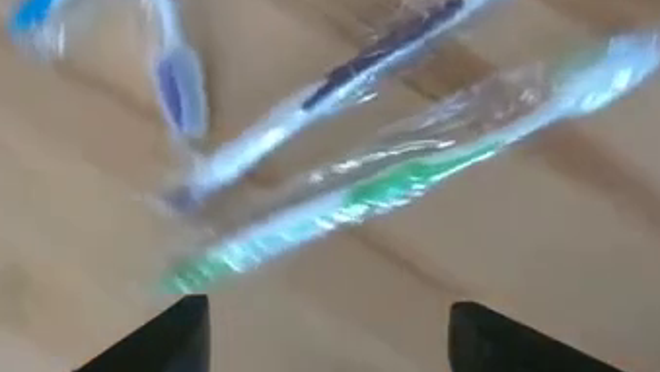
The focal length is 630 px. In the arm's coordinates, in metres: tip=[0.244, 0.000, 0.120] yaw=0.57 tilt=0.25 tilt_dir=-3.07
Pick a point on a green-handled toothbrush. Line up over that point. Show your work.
Green-handled toothbrush: pixel (413, 178)
Where the gripper would land: (377, 192)
Gap right in the image: about 0.013 m
Gap up in the image: about 0.005 m
Image right, in the arm's axes = (cos(yaw), sin(yaw)) = (cos(0.57), sin(0.57)) = (0.842, 0.540)
Image up, in the arm's axes = (-sin(yaw), cos(yaw)) = (-0.540, 0.842)
Move = gap right * image right + gap up * image up = 0.013 * (0.842, 0.540) + 0.005 * (-0.540, 0.842) = (0.008, 0.011) m
Target = tip + move = (0.244, 0.000) + (0.008, 0.011) = (0.252, 0.011) m
Length of the move = sqrt(0.008^2 + 0.011^2) = 0.014 m
Lined up before the move (within 0.02 m)? 0.014 < 0.02, so yes
